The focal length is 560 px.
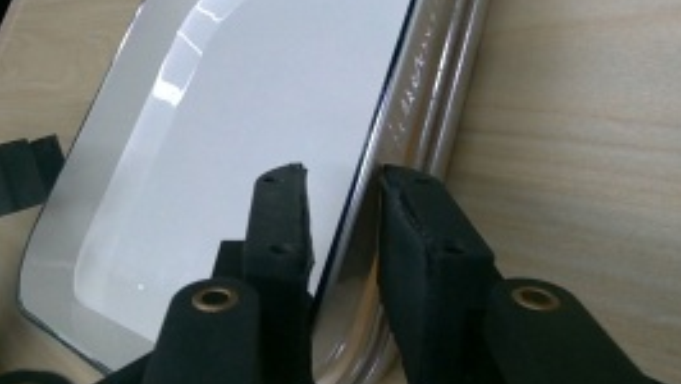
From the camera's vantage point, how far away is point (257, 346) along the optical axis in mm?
60

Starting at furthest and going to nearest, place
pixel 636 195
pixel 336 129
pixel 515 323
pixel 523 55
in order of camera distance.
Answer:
pixel 336 129, pixel 523 55, pixel 636 195, pixel 515 323

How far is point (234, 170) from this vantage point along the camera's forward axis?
0.186m

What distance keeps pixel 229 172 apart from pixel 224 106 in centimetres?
2.9

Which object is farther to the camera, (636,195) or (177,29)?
(177,29)

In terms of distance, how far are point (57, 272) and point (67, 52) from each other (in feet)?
0.593

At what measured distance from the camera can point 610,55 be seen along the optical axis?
5.06 inches

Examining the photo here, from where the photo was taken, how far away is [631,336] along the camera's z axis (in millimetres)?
110

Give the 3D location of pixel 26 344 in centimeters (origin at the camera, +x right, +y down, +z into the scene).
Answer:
(-14.3, 7.0, 24.4)

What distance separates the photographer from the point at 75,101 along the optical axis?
29.5cm

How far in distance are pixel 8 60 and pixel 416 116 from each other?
0.393m

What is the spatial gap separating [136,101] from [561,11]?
156 millimetres

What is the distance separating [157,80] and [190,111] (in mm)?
23

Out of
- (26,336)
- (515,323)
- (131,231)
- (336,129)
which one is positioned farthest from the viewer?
(26,336)

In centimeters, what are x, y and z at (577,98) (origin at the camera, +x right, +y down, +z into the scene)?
(5.3, -2.1, 13.0)

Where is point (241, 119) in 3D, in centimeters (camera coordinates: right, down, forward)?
(-3.5, -2.6, 19.3)

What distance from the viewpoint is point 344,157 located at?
155 mm

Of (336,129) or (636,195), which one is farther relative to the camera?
(336,129)

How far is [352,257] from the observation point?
9.5 centimetres

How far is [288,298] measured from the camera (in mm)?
73

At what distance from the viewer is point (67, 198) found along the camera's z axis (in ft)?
0.675

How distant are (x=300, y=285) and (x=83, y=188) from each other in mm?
165

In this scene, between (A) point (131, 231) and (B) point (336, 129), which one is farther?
(A) point (131, 231)
